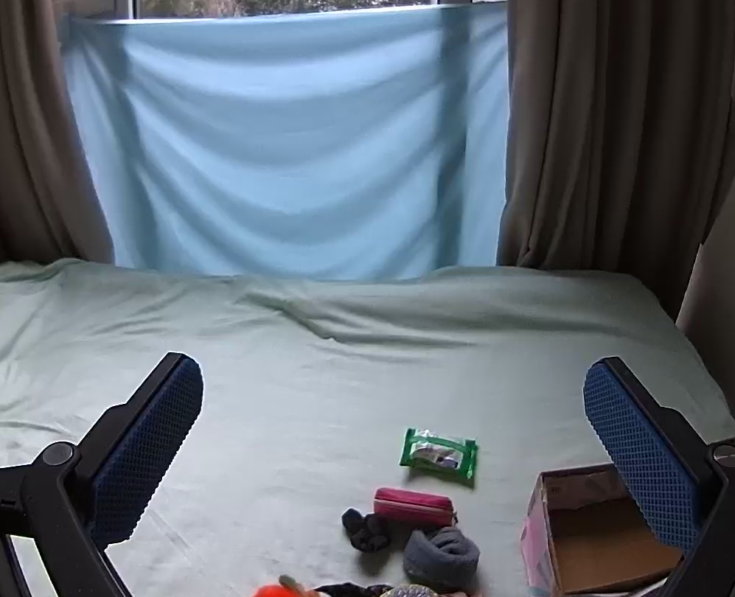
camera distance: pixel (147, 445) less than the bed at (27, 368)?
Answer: yes
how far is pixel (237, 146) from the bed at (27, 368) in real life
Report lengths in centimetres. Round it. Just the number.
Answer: 75
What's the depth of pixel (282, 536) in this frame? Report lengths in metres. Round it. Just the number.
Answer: 0.54
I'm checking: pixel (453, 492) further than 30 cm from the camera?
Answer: yes
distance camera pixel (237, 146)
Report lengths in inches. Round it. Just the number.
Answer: 43
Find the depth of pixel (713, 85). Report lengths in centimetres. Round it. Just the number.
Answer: 71
